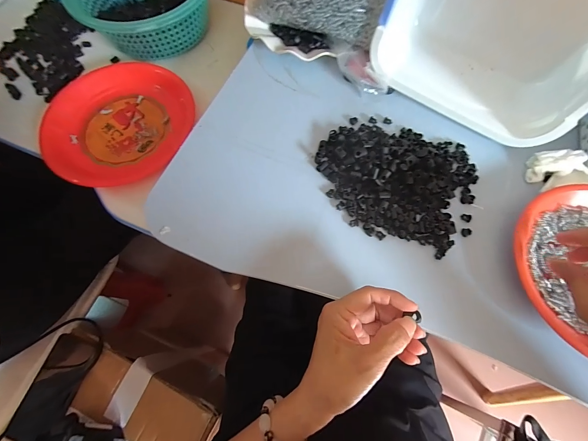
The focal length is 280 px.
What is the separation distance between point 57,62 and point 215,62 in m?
0.270

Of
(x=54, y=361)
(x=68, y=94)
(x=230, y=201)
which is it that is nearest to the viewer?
(x=230, y=201)

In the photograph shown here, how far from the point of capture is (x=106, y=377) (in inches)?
18.98

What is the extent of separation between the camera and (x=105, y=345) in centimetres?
50.8

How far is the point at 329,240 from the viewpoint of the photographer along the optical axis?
1.076 feet

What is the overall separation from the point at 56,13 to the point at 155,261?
0.664 m

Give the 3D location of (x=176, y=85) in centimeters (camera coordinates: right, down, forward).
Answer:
(-18.8, -21.7, 44.9)

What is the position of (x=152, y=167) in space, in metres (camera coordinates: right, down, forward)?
(-0.222, -0.083, 0.440)

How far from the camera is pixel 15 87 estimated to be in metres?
0.470

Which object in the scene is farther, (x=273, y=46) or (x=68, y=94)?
(x=68, y=94)

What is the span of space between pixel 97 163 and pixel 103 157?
0.039ft

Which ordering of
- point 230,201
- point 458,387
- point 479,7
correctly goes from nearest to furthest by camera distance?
point 230,201
point 479,7
point 458,387

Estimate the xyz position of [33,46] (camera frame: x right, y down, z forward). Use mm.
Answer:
(-465, -310, 499)

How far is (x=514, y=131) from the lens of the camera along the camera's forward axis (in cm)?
36.1

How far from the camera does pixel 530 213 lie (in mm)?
317

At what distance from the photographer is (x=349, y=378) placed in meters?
0.225

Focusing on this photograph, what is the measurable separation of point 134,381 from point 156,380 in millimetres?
37

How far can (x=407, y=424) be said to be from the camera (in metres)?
0.378

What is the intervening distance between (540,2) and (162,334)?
3.590 feet

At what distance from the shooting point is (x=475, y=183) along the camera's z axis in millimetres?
355

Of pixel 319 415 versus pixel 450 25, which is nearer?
pixel 319 415

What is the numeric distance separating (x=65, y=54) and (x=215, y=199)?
0.435 meters

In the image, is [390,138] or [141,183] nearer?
[390,138]
